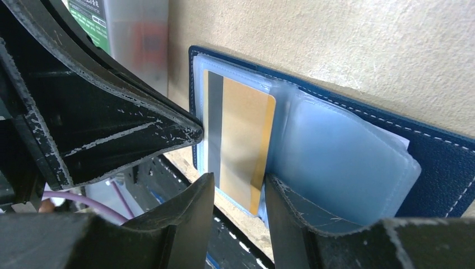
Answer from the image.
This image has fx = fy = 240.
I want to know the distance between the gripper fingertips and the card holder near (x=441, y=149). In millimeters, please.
98 millimeters.
